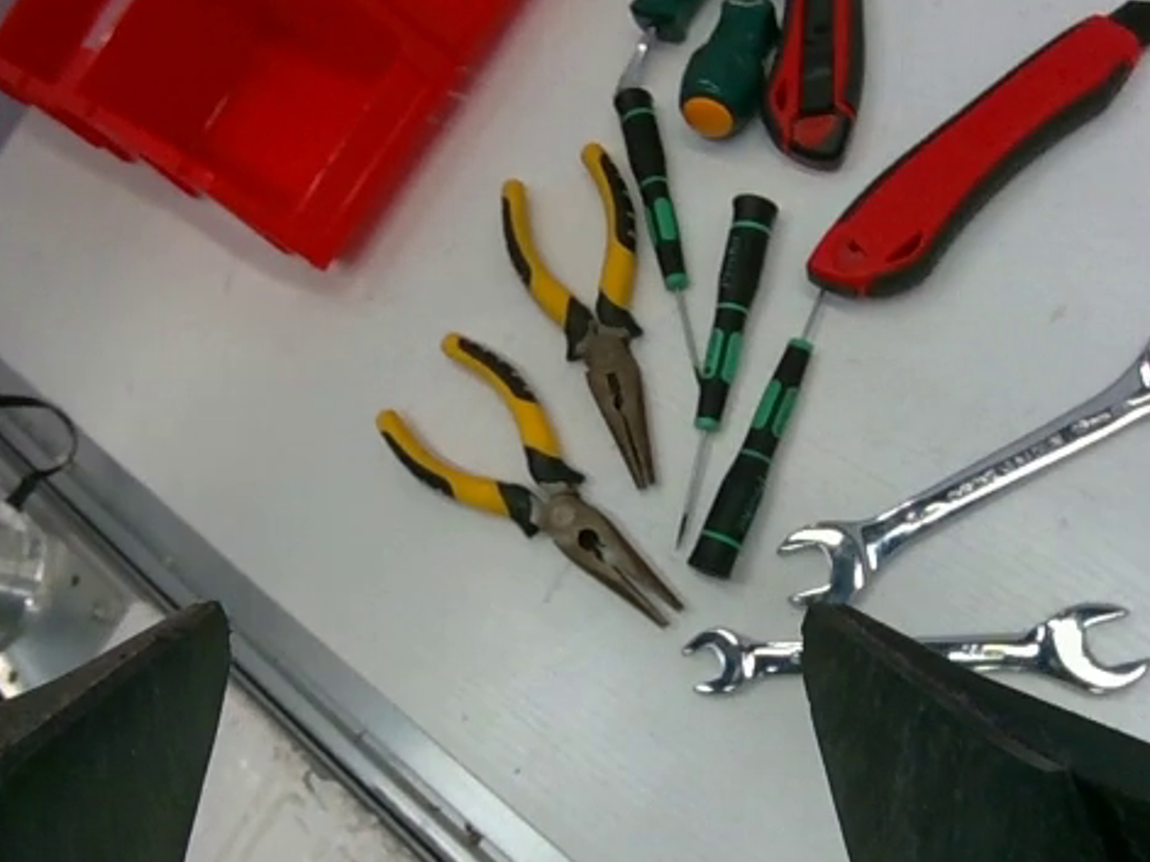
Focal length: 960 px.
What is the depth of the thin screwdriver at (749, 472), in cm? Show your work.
Actual span ≈ 12.1 cm
Opposite edges: (708, 572), (824, 293)
Apparent span = √((824 − 708)² + (572 − 293)²) = 302 px
Depth = focal length × actual span / apparent span = 960 × 12.1 / 302 = 38.5 cm
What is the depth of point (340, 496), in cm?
44.9
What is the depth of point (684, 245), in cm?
41.1
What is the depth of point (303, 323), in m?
0.49
